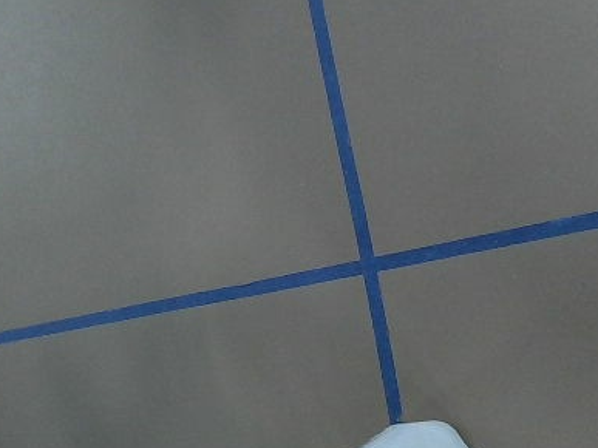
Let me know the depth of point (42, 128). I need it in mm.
roughly 593 mm
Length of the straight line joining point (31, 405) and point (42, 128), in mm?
roughly 228 mm
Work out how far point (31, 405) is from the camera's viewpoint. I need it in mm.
roughly 592 mm
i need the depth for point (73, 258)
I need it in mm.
roughly 578 mm
